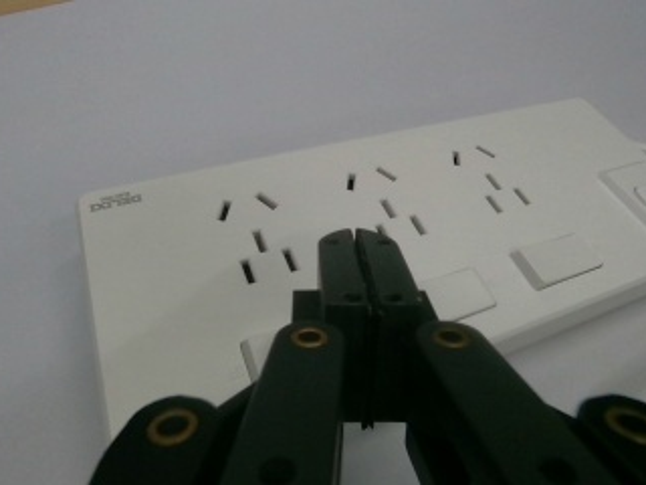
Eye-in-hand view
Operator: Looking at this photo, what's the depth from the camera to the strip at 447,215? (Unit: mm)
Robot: About 146 mm.
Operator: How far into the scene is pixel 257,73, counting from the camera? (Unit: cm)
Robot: About 21.9 cm.
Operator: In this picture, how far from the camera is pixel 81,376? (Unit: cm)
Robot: About 12.3 cm.
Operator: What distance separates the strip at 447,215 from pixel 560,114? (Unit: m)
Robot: About 0.088 m.
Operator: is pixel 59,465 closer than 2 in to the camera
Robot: No.
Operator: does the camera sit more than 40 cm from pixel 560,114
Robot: No.
